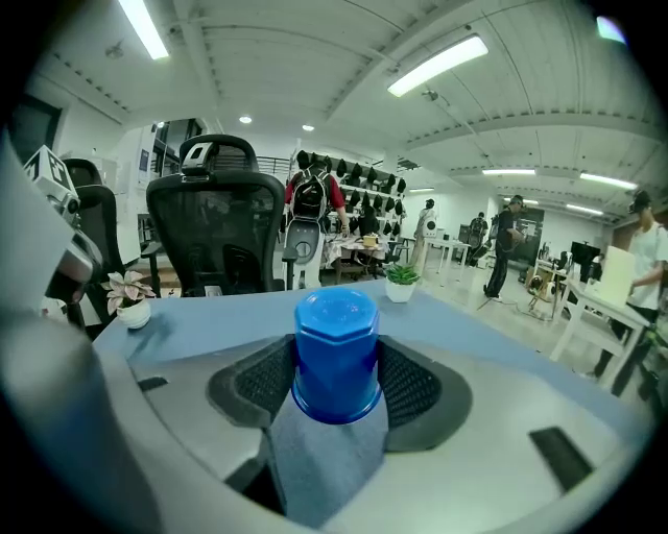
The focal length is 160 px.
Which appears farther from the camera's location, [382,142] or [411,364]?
[382,142]

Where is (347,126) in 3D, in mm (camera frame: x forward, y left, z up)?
(2707, -206, 2830)

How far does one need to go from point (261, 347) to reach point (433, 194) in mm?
6339

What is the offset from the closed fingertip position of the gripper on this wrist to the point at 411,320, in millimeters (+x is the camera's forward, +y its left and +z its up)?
(166, -148, -59)

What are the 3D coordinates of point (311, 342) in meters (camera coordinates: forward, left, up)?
(0.073, 0.013, -0.041)

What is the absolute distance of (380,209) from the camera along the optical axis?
270.1 centimetres

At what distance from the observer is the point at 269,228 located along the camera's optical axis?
51.0 centimetres

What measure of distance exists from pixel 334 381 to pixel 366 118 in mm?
3633

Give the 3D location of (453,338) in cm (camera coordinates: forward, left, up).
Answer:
(21.9, -19.9, -13.2)

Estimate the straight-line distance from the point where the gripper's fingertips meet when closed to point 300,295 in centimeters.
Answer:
24.6

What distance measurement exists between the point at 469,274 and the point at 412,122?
3.582 meters

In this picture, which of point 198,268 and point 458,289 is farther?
point 458,289

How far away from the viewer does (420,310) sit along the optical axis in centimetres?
30.8

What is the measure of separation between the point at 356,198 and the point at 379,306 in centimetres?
238.1

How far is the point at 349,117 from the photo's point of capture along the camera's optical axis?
237.7cm

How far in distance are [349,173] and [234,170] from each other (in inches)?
92.58

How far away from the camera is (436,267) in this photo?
3.606 meters

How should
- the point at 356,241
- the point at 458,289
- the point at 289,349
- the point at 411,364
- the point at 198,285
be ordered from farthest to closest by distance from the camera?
the point at 458,289 > the point at 356,241 > the point at 198,285 > the point at 289,349 > the point at 411,364

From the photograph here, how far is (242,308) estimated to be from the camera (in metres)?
0.267

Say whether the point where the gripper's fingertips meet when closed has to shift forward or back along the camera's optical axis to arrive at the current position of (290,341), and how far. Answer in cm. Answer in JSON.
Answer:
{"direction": "back", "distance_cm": 2.2}

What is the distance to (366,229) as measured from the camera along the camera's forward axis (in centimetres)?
231.7

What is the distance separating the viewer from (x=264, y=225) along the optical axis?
0.511 metres

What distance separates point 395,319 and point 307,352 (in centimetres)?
24.4

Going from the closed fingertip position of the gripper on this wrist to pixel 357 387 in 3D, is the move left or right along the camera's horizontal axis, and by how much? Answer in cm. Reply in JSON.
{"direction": "right", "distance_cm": 1.9}

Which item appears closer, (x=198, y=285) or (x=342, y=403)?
(x=342, y=403)

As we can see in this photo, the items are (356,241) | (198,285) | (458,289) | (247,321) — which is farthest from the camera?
(458,289)

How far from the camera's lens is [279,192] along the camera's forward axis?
17.90 inches
